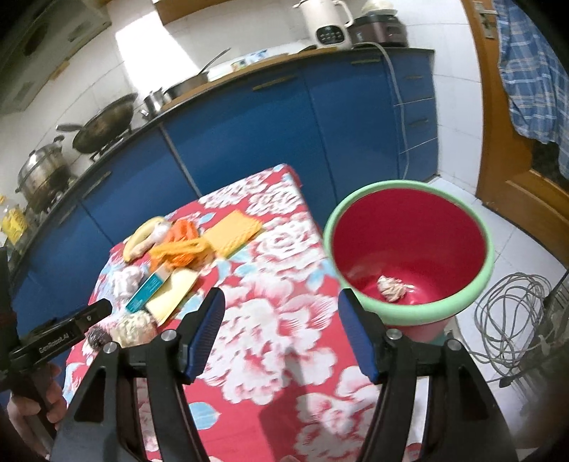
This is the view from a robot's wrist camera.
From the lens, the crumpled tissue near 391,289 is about 0.42 m away.
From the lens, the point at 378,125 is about 0.76 m away.
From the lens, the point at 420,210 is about 0.33 m away.
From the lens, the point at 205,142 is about 0.58 m away.
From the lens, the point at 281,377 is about 0.16 m away.
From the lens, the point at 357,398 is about 0.13 m away.
